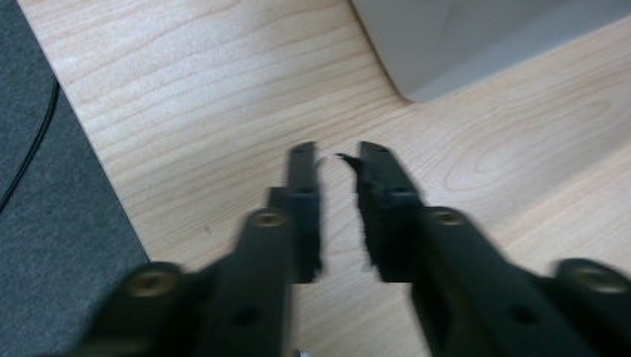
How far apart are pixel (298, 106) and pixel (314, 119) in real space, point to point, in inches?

0.4 in.

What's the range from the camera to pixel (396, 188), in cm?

8.6 cm.

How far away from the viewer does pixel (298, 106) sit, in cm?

16.5 cm.

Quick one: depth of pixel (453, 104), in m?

0.181 m.

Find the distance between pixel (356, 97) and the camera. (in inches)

6.7 in.

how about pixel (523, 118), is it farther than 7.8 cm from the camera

Yes.

